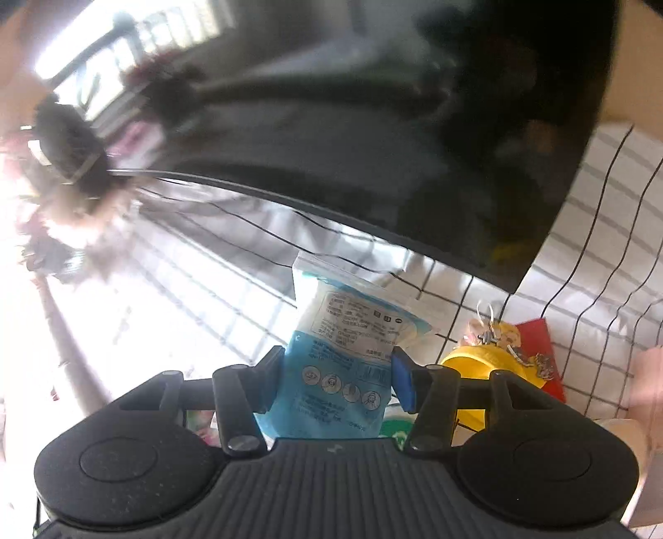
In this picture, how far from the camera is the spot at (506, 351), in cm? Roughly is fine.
23 cm.

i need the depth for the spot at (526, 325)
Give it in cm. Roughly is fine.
26 cm.

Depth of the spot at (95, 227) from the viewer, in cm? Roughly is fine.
58 cm.

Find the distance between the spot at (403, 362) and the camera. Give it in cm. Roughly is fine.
11 cm.

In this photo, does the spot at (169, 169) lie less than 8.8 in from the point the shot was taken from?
No.

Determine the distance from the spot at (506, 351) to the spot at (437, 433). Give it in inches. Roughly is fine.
9 in.

